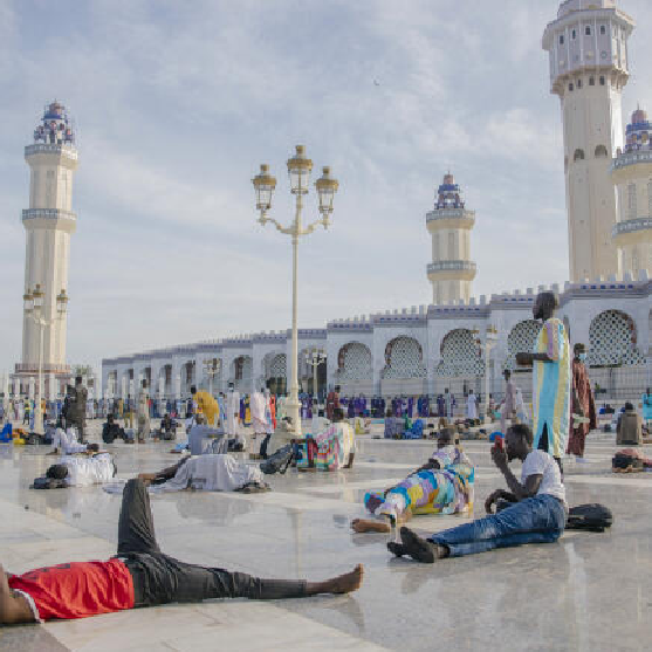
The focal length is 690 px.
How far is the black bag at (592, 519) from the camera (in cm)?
422.3
